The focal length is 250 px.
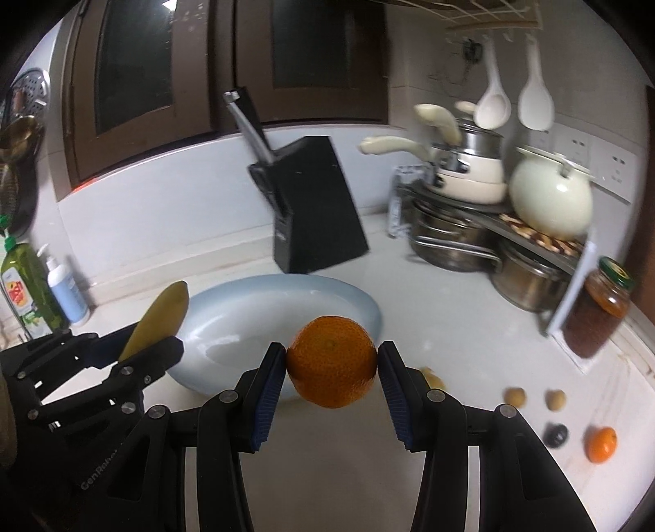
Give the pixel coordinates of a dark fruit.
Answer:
(556, 434)

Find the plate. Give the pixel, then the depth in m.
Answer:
[254,311], 0.365 m

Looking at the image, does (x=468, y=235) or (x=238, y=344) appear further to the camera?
(x=468, y=235)

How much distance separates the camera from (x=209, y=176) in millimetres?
390

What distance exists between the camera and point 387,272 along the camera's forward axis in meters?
0.450

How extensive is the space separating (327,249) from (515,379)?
0.364 metres

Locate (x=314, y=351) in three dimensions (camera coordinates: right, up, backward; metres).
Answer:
(-0.007, -0.032, -0.111)

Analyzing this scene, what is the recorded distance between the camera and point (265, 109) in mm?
413

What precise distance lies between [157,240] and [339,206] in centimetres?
35.6

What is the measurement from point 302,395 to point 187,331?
0.941 feet

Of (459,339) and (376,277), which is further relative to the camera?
(376,277)

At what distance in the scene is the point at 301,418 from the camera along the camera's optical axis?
9.10 inches

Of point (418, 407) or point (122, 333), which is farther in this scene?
point (122, 333)

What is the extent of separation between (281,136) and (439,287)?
0.393 meters

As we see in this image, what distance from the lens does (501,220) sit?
0.333 meters

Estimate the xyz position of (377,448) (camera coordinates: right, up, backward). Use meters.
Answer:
(0.044, -0.160, -0.200)

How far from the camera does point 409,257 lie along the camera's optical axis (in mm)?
495

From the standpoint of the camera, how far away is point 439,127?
0.297 m

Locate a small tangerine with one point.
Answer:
(601,444)

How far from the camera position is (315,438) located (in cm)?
21.1
